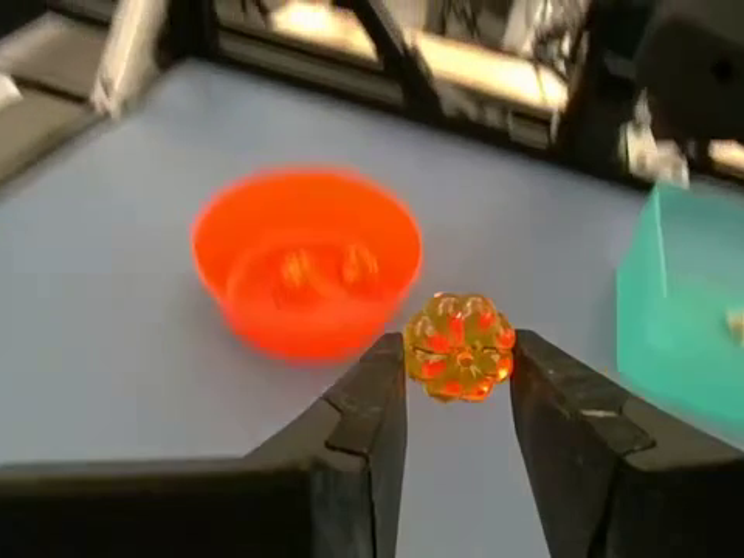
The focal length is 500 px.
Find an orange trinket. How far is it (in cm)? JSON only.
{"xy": [458, 344], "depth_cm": 10.0}
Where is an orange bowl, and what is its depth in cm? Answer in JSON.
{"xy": [307, 264], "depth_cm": 29.6}
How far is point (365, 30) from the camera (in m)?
0.437
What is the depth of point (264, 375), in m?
0.255
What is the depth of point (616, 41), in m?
0.349
